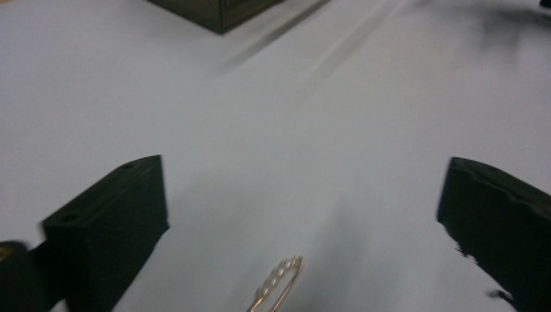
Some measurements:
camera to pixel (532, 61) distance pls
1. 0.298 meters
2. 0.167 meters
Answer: 1. 0.298 meters
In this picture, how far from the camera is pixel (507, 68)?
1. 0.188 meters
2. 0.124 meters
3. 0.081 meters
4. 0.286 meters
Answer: 4. 0.286 meters
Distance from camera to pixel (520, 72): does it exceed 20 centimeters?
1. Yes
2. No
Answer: 1. Yes
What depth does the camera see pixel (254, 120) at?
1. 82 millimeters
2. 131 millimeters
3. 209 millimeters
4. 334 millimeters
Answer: 3. 209 millimeters
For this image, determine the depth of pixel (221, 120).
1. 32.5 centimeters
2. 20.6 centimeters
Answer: 2. 20.6 centimeters
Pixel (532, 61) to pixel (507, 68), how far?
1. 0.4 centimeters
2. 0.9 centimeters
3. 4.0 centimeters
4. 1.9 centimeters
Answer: 3. 4.0 centimeters
